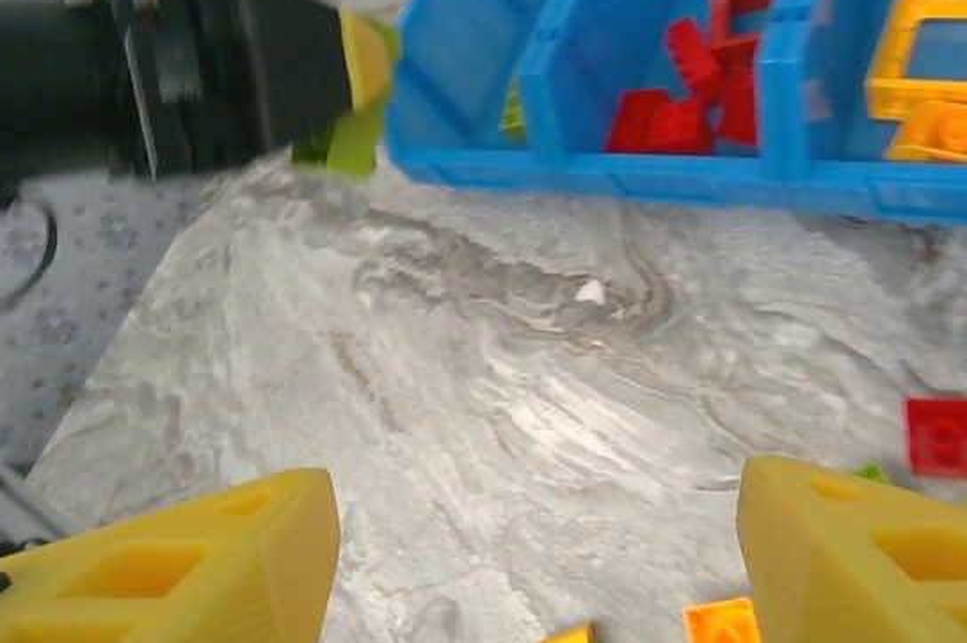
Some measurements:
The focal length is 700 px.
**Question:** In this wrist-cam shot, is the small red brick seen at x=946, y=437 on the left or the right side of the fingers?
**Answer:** Horizontally, the small red brick seen at x=946, y=437 is offset from the gripper to the right.

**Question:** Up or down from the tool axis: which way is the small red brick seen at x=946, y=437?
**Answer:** In the gripper's own frame, the vertical direction toward the small red brick seen at x=946, y=437 is down.

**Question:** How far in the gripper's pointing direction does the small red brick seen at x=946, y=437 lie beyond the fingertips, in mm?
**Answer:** Along the tool axis, the small red brick seen at x=946, y=437 sits beyond the tool tip by 169 mm.

